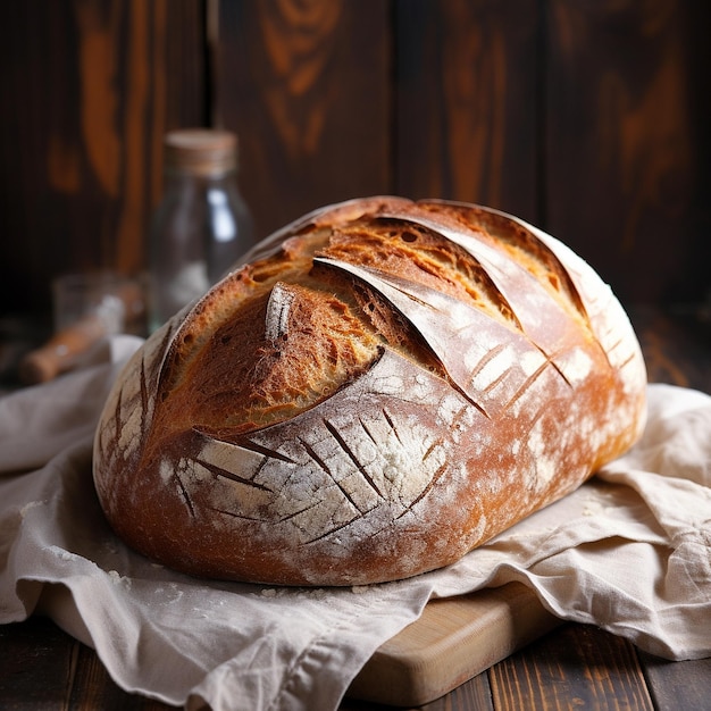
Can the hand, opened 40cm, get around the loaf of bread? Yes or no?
Yes
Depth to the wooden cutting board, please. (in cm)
75.9cm
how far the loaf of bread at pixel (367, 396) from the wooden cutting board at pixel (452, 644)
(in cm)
11.5cm
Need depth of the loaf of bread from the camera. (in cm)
79.5cm
